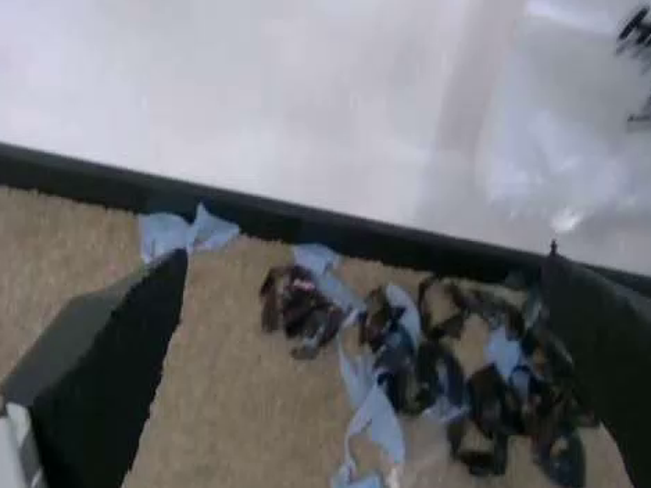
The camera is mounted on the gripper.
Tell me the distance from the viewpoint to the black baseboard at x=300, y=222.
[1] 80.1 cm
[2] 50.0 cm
[2]
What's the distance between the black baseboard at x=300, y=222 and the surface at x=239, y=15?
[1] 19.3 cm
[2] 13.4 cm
[1]
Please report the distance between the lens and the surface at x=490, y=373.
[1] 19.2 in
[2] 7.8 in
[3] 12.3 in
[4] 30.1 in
[1]
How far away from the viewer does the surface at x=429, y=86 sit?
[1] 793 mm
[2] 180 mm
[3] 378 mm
[3]
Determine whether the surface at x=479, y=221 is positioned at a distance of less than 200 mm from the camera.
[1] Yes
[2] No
[2]
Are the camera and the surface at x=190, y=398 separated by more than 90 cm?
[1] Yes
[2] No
[2]
